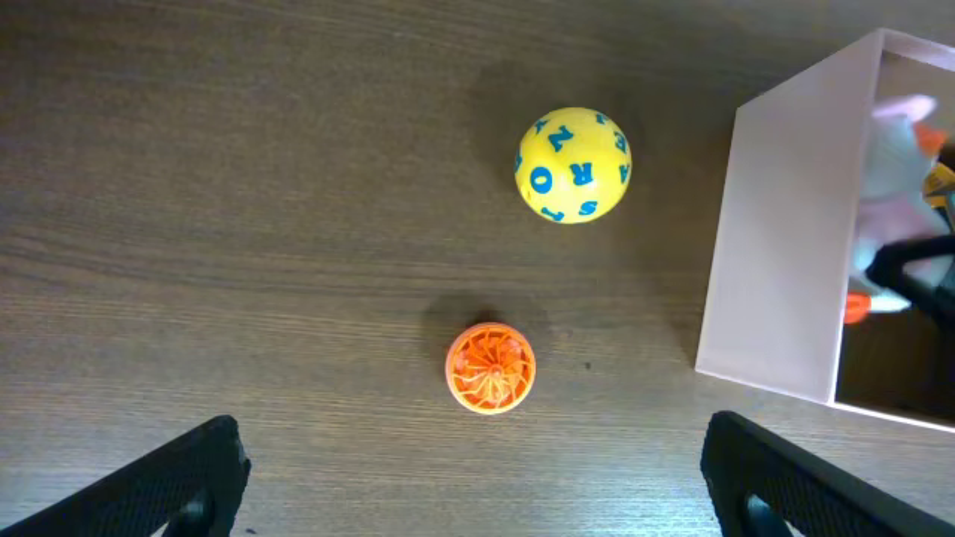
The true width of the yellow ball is 6.2 cm.
